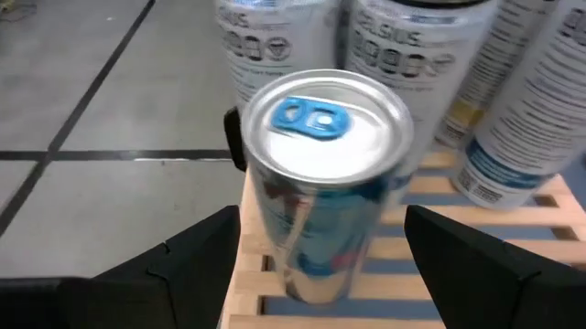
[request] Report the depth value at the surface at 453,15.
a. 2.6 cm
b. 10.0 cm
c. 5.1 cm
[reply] b
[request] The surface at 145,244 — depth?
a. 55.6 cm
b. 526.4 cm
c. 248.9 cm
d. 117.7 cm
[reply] d
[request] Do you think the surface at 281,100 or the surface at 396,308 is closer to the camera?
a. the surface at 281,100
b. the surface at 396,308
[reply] a
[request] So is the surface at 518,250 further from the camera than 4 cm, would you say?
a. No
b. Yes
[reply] b
